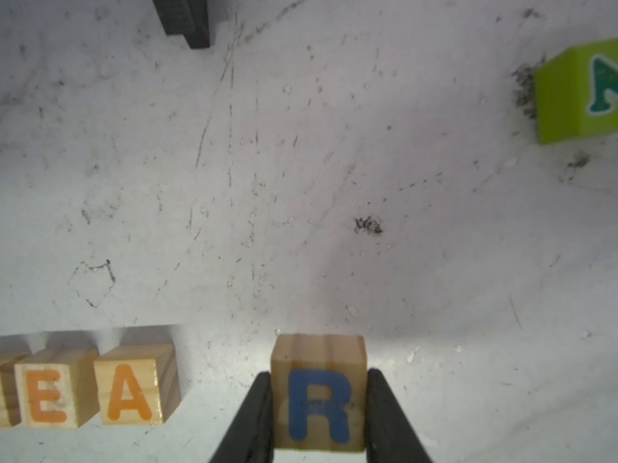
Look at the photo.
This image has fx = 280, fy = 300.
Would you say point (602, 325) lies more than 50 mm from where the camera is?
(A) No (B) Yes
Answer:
B
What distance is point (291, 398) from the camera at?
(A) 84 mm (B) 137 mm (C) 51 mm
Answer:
A
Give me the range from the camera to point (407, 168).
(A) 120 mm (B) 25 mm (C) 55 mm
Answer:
A
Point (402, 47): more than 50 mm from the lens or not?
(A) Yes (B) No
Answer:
A
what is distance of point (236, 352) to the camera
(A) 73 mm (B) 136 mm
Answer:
B
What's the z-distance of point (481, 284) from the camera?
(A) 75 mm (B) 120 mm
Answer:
B
